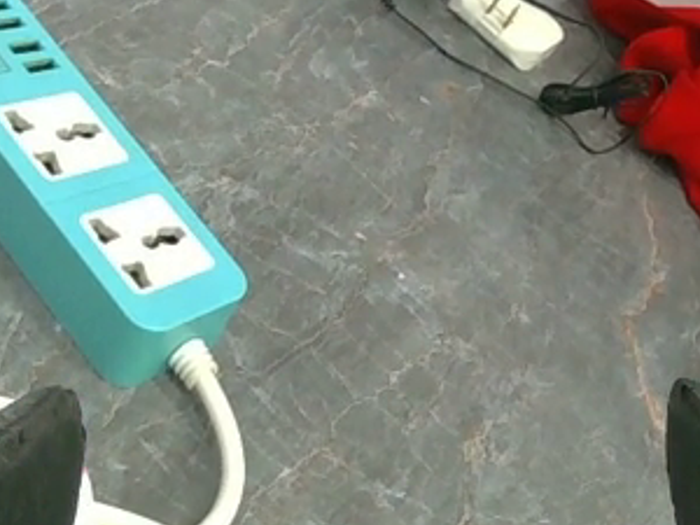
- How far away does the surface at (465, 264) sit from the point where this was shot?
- 45.0 cm
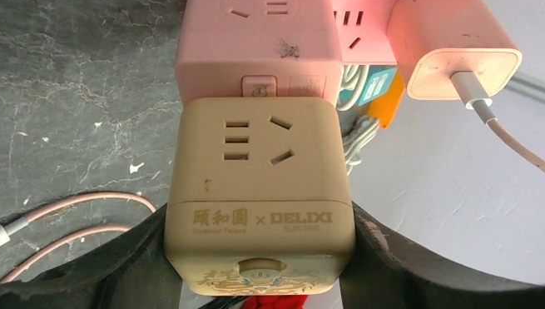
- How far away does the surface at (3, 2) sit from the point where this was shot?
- 12.0 cm
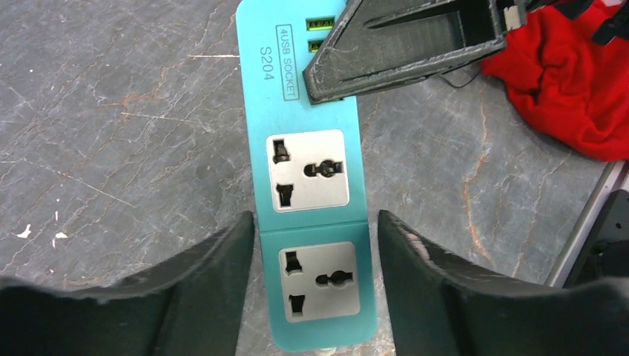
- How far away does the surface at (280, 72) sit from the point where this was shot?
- 13.1 cm
